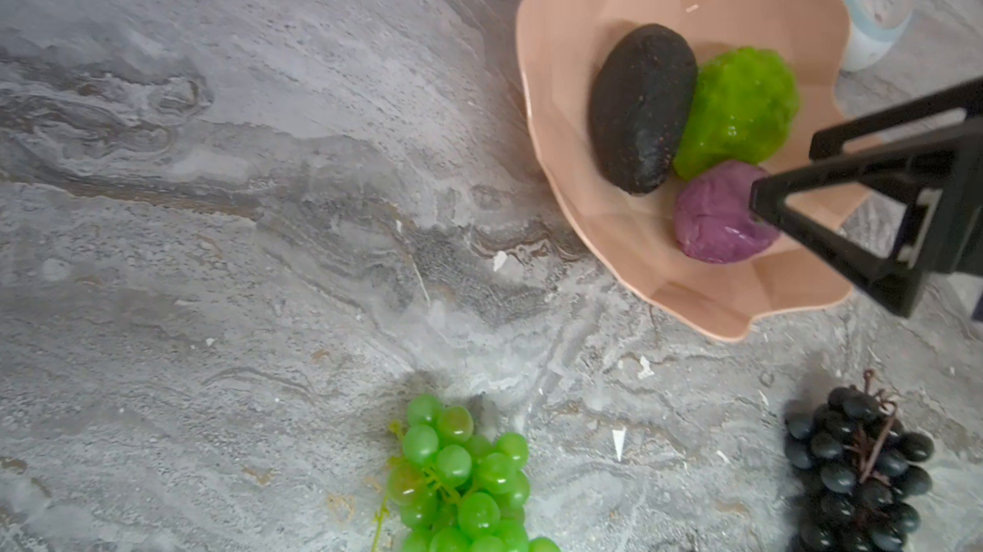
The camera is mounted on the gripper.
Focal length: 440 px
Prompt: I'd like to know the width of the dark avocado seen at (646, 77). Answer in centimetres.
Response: 5.8

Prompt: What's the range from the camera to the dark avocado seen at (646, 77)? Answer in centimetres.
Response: 24.3

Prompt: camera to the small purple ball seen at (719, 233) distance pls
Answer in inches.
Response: 9.8

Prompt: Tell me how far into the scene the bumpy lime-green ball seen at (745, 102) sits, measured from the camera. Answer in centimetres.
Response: 24.8

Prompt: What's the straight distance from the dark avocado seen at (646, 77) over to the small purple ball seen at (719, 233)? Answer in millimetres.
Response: 92

